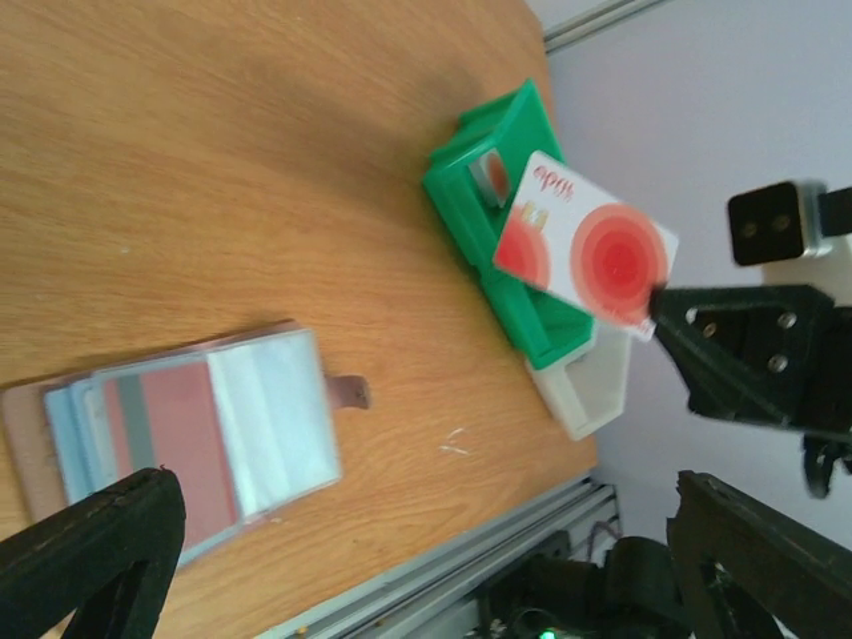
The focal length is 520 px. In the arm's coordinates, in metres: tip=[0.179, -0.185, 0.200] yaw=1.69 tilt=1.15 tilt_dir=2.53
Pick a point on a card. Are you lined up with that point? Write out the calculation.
Card: pixel (575, 242)
Where the gripper would land, going straight down: (16, 481)
Offset right in the picture ≈ 0.121 m
Offset up in the picture ≈ 0.099 m
Picture right, in the arm's axes = (cos(yaw), sin(yaw)) = (cos(1.69), sin(1.69)) = (-0.119, 0.993)
Picture up, in the arm's axes = (-sin(yaw), cos(yaw)) = (-0.993, -0.119)
Move = offset right × picture right + offset up × picture up = 0.121 × (-0.119, 0.993) + 0.099 × (-0.993, -0.119) = (-0.113, 0.108) m
Goal = tip + move = (0.179, -0.185) + (-0.113, 0.108) = (0.066, -0.077) m
Length of the move = √((-0.113)² + 0.108²) = 0.156 m
Lined up (within 0.02 m)? 0.156 ≥ 0.02, so no
